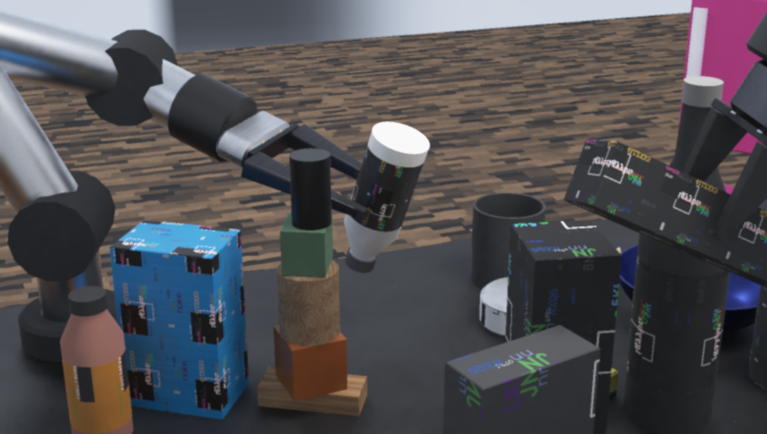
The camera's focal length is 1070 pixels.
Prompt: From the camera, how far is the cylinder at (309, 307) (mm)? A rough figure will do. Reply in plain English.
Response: In camera coordinates, the cylinder at (309, 307) has a depth of 906 mm.

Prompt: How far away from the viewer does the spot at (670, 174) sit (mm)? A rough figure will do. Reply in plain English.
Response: Relative to the camera, the spot at (670, 174) sits at a depth of 704 mm.

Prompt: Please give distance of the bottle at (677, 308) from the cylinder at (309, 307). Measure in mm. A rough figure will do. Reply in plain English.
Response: Between the bottle at (677, 308) and the cylinder at (309, 307), the distance is 303 mm.

